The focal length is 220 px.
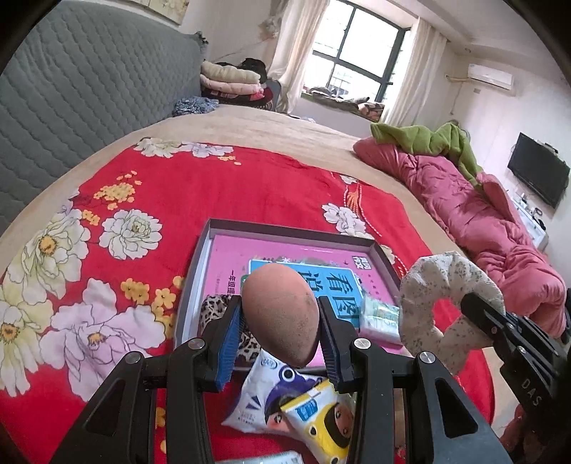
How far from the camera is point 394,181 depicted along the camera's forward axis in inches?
35.30

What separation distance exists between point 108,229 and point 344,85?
3751 mm

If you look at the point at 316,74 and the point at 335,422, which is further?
the point at 316,74

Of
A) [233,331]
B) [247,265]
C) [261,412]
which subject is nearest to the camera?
[233,331]

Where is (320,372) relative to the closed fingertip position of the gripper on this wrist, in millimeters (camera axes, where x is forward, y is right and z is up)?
(50, 37, -85)

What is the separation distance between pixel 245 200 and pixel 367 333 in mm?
322

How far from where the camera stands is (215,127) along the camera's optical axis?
2.644 ft

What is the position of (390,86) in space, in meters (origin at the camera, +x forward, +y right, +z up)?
(2.543, 1.755, 2.556)

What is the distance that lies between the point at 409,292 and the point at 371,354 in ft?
0.340

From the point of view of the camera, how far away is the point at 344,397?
6.83 inches

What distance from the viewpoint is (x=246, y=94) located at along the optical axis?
143.1cm

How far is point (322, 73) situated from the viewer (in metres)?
2.574

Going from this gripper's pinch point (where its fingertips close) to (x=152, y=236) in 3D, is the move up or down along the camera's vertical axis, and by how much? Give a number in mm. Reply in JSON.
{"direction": "up", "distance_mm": 47}

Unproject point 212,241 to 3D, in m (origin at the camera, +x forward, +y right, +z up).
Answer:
(0.323, -0.105, 0.005)

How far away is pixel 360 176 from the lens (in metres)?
0.781

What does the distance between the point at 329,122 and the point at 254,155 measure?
2454mm

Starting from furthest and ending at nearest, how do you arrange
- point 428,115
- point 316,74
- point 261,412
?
1. point 316,74
2. point 428,115
3. point 261,412

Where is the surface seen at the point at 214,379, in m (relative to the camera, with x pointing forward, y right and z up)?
(0.063, -0.023, -0.046)

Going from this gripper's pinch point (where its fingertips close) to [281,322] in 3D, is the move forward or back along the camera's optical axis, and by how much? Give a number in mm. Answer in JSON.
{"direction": "back", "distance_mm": 38}

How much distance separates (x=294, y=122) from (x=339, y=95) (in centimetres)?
197.8

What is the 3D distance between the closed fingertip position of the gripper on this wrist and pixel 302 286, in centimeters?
3.1

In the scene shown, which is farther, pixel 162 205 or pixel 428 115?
pixel 428 115

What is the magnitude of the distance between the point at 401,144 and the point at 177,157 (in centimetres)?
96.3

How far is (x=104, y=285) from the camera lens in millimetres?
205

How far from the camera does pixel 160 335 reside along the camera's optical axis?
195 millimetres

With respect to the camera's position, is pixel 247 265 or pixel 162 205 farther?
pixel 162 205

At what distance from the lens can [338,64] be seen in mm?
2452
